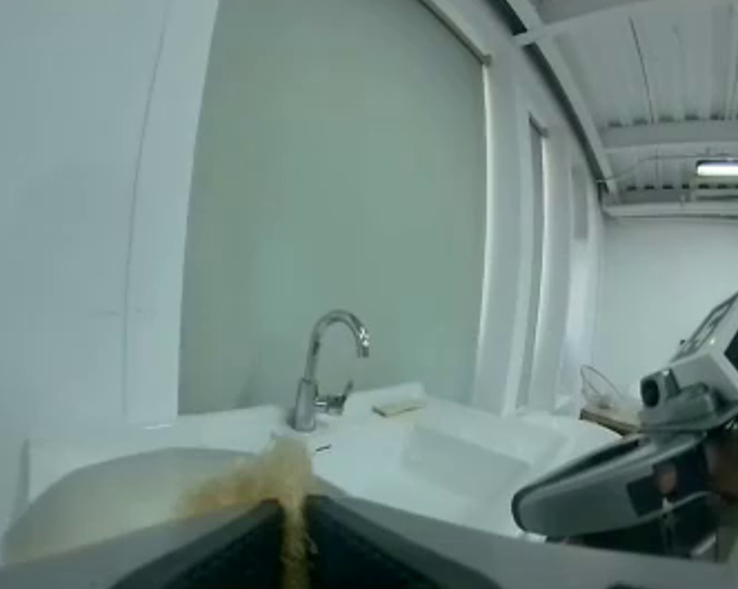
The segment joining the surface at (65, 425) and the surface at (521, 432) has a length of 1.01 meters.
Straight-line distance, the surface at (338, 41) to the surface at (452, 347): 1.34 meters.
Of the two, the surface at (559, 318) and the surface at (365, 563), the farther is the surface at (559, 318).
